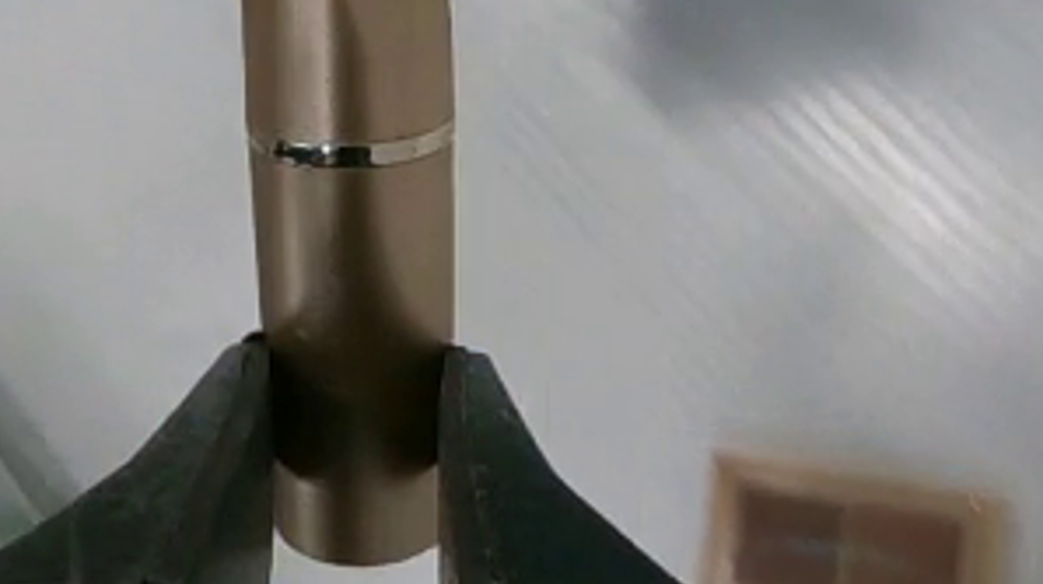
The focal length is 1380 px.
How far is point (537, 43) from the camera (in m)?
0.39
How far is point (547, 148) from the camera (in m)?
0.38
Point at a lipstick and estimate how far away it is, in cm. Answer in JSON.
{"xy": [348, 5], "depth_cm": 12.2}
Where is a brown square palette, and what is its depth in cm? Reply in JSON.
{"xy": [813, 547], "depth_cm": 34.0}
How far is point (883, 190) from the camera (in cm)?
34.4
